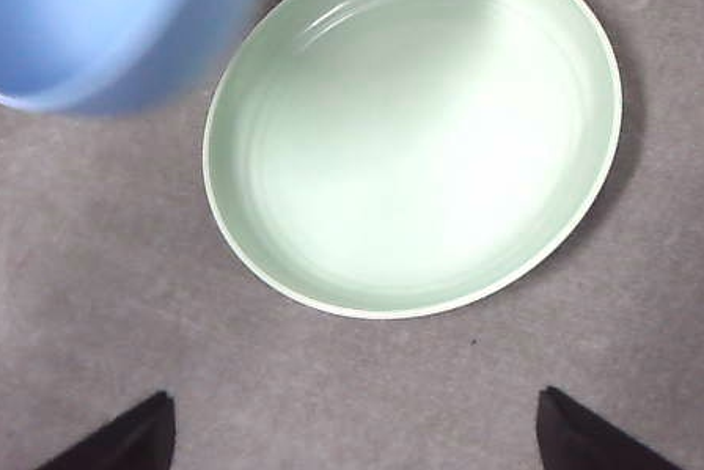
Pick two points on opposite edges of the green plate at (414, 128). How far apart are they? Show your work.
Actual size ≈ 19.7 cm
Edges: (219, 227), (606, 34)
Size in the image = √((606 − 219)² + (227 − 34)²) = 432 px
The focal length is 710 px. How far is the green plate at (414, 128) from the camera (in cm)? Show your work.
Depth = focal length × actual size ÷ size in the image = 710 × 19.7 ÷ 432 = 32.4 cm
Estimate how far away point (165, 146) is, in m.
0.40
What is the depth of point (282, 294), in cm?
34.6
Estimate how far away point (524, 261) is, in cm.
29.3
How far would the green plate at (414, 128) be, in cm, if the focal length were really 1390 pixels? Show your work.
Depth = focal length × actual size ÷ size in the image = 1390 × 19.7 ÷ 432 = 63.4 cm
